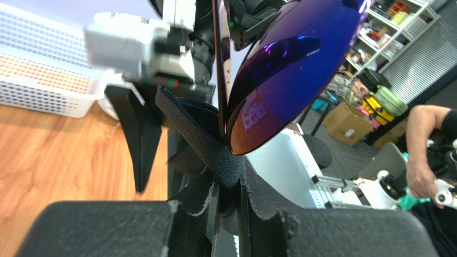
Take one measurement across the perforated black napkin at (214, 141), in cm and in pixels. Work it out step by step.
Physical size ~ 4.7 cm
Edges: (179, 97), (240, 174)
Size in pixels = sqrt((240 - 179)**2 + (174 - 97)**2) = 98 px
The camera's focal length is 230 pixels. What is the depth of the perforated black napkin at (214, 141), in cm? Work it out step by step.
Depth = focal length * physical size / size in pixels = 230 * 4.7 / 98 = 11.0 cm
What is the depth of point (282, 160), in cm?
86.2
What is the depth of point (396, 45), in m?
3.855
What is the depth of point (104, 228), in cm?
3.1
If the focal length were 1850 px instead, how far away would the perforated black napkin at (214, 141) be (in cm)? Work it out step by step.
Depth = focal length * physical size / size in pixels = 1850 * 4.7 / 98 = 88.7 cm
